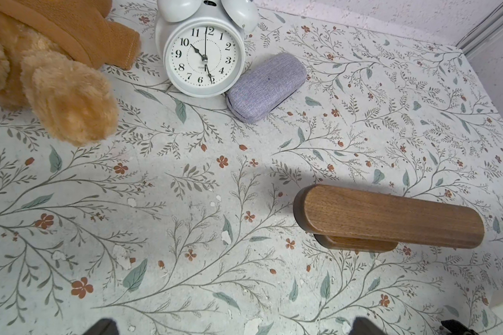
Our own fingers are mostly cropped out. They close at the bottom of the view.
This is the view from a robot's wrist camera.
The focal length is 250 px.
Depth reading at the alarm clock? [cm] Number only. 25.5
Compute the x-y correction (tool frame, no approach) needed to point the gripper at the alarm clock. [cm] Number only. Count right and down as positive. -3.4, -12.2
